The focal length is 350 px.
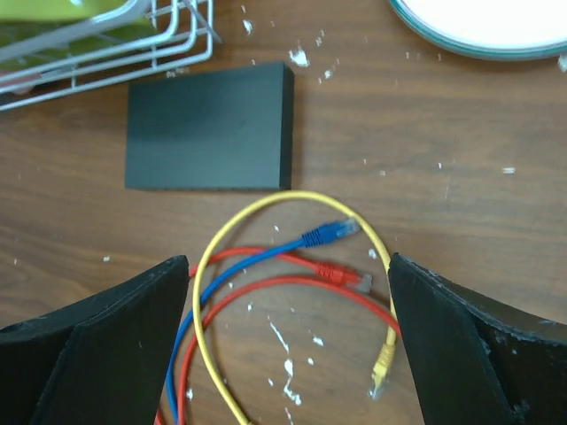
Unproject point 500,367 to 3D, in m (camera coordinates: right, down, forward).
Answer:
(0.042, 0.030, 0.070)

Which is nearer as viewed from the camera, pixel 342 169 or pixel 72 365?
pixel 72 365

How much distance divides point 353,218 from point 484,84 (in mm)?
131

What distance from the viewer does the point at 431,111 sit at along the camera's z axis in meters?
0.253

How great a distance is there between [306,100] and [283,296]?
164mm

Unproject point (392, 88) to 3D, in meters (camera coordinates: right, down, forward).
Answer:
(0.077, -0.098, 0.264)

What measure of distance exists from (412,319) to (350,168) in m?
0.171

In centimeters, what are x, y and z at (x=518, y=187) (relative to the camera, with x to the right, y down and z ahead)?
(15.4, -2.1, 23.3)

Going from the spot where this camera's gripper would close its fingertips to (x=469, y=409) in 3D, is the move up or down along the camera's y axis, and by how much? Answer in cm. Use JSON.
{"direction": "down", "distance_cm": 2.8}

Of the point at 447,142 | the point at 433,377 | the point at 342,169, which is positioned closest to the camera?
the point at 433,377

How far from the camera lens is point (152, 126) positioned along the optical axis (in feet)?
1.034

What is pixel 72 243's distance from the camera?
38.6cm

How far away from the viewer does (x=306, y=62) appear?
289mm

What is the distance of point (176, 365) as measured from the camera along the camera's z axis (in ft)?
1.087

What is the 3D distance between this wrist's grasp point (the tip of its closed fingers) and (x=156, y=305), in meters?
0.057

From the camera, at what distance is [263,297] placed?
299 mm

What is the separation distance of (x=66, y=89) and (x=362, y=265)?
1.210ft

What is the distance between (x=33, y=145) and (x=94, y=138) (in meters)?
0.102

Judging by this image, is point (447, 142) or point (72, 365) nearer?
point (72, 365)

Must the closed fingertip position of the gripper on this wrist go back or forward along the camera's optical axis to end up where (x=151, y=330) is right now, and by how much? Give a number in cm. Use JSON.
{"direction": "back", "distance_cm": 3.9}

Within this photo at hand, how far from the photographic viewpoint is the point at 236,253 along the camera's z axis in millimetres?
301

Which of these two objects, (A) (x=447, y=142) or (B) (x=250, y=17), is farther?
(B) (x=250, y=17)

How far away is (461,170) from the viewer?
24.6cm

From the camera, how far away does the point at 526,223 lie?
231 millimetres

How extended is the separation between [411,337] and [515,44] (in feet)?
0.668

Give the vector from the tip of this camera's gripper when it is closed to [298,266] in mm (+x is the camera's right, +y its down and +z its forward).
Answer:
(8, 22, 139)

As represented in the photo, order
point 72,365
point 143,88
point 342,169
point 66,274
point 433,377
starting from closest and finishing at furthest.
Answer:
point 72,365 → point 433,377 → point 342,169 → point 143,88 → point 66,274
